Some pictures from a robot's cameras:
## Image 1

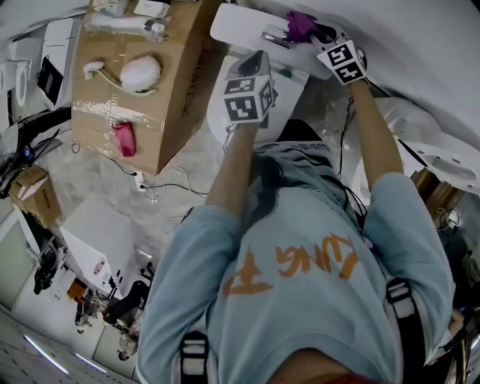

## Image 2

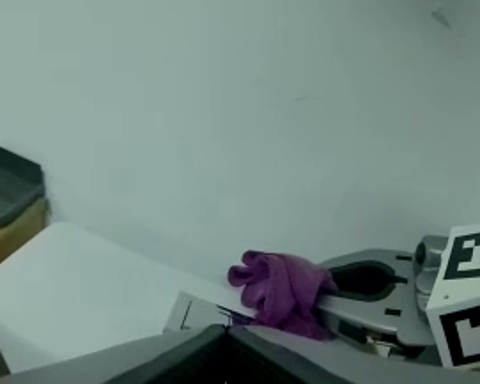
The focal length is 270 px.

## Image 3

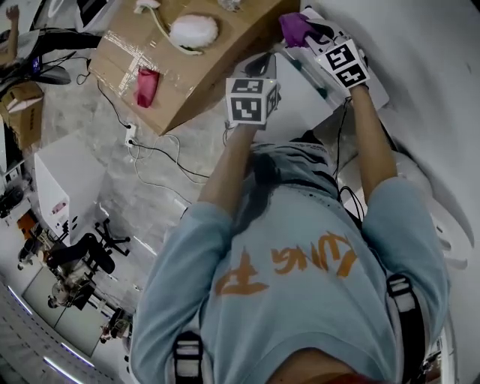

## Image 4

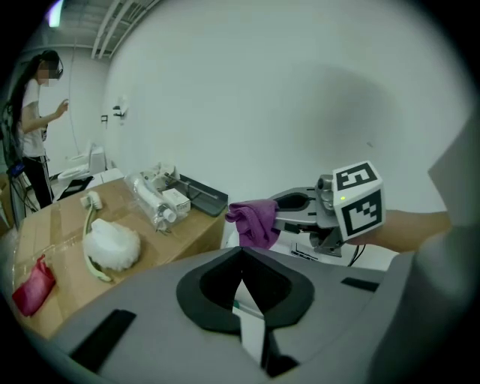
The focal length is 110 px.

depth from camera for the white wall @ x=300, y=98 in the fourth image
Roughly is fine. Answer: Somewhere near 26 cm.
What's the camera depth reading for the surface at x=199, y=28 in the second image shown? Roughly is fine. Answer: Somewhere near 25 cm.
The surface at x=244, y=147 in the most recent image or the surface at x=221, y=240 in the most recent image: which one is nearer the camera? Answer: The surface at x=244, y=147 in the most recent image is closer to the camera.
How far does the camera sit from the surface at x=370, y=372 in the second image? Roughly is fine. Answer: That's 7 cm.
